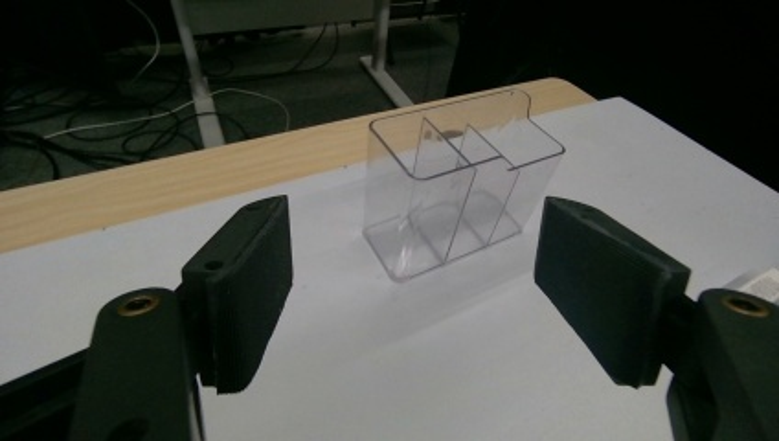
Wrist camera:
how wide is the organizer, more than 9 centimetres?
yes
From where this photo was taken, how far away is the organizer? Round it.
24 centimetres
